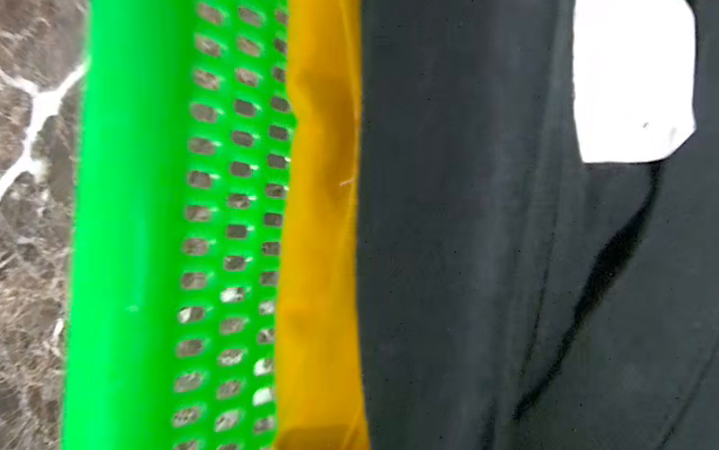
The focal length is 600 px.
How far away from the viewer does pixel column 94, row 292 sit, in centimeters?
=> 13.2 cm
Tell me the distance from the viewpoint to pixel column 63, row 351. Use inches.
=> 11.1 in
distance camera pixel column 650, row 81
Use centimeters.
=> 10.2 cm
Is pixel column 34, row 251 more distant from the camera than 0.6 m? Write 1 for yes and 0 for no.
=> 0
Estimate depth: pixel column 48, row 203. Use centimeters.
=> 29.2 cm
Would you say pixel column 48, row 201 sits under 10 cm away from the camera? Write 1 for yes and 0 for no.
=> 0
